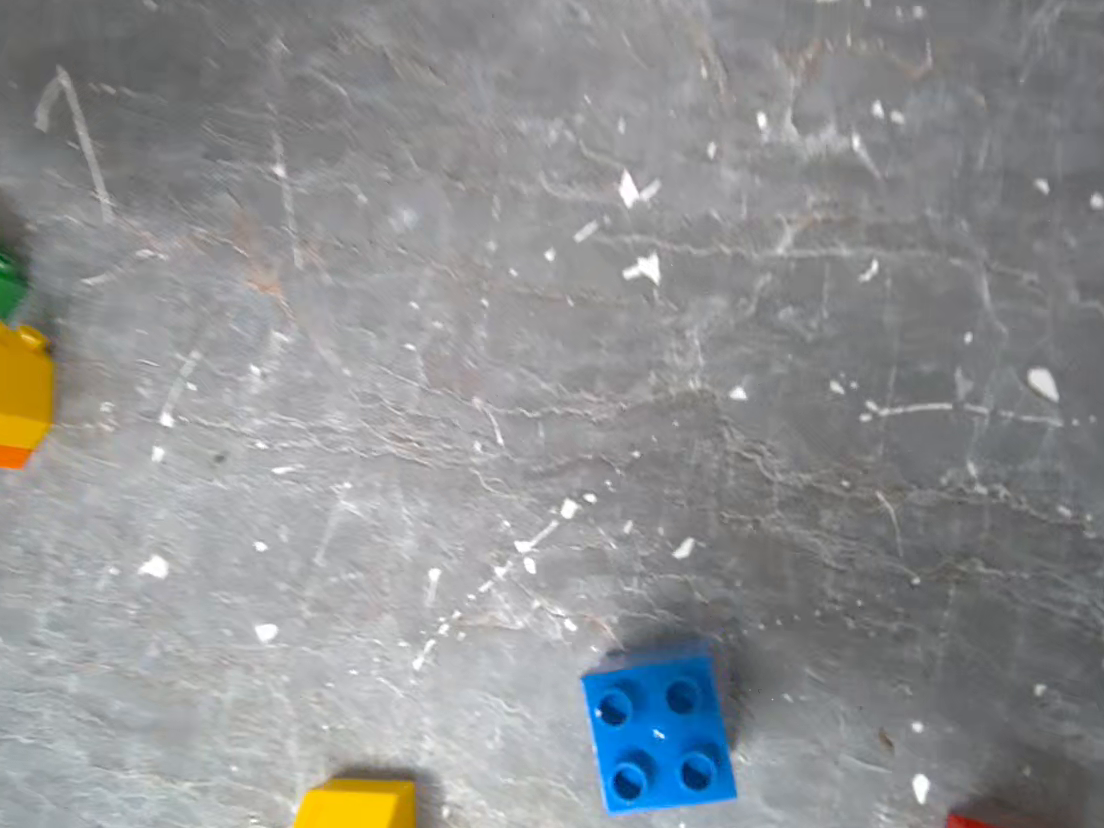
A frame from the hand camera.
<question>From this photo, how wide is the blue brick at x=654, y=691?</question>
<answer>roughly 1.2 inches</answer>
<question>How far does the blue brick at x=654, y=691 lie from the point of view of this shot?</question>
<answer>It's about 6.5 inches away.</answer>
